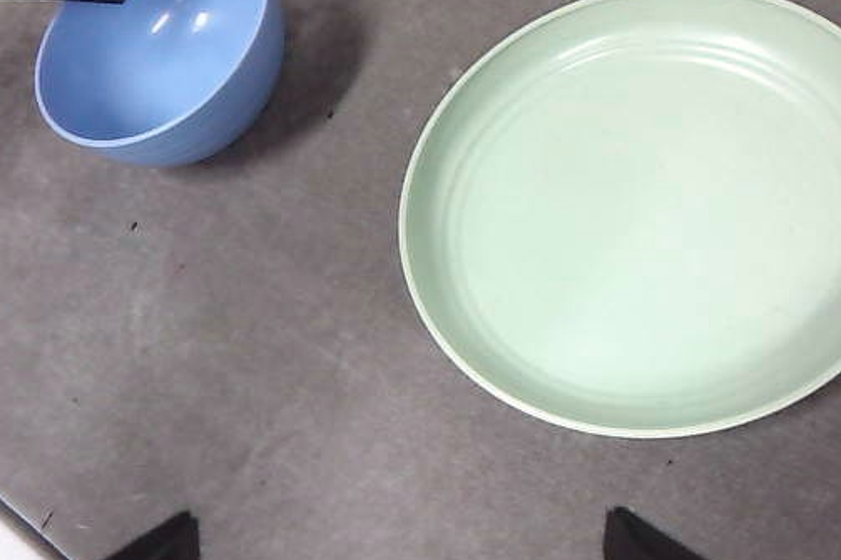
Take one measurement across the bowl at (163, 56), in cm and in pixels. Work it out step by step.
True size ≈ 12.6 cm
Edge pixels: (35, 61), (281, 61)
Size in the image = 281 − 35 = 246 px
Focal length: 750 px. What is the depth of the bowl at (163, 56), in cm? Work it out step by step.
Depth = focal length × true size / size in the image = 750 × 12.6 / 246 = 38.4 cm
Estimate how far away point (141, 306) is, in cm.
39.1
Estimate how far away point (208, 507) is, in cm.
34.3
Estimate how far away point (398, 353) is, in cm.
33.9
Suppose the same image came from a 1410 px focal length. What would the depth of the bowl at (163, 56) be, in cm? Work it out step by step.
Depth = focal length × true size / size in the image = 1410 × 12.6 / 246 = 72.2 cm
